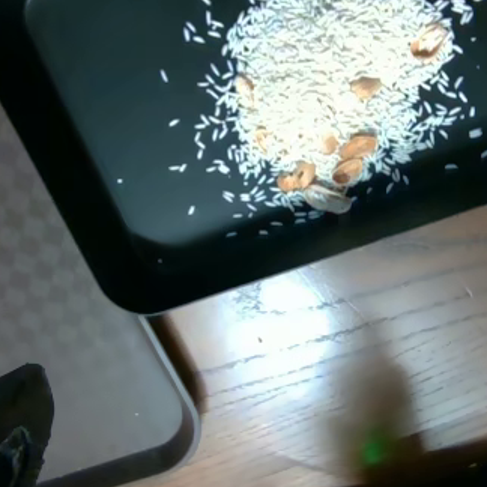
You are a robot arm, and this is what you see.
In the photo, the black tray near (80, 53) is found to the left of the gripper.
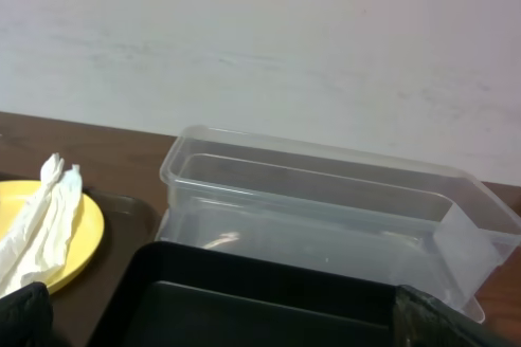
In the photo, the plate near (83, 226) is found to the left of the gripper.
